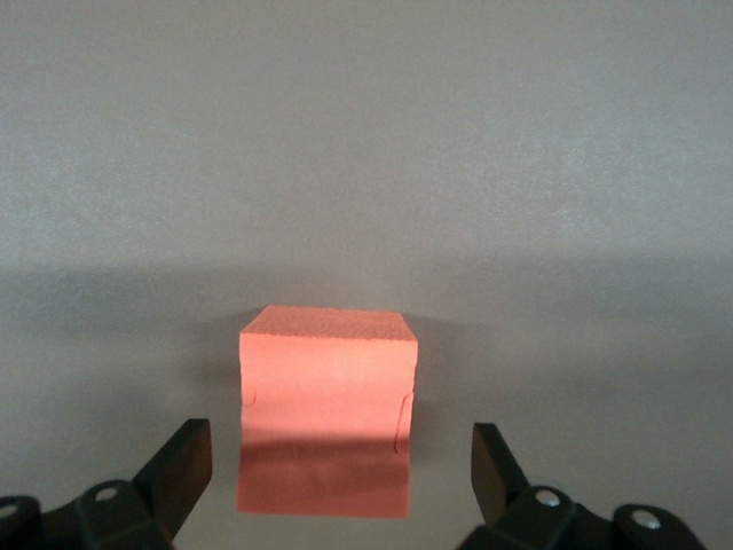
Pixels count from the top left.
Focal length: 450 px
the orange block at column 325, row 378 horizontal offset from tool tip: left 0.4 cm
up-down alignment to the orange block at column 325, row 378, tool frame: up 3.3 cm
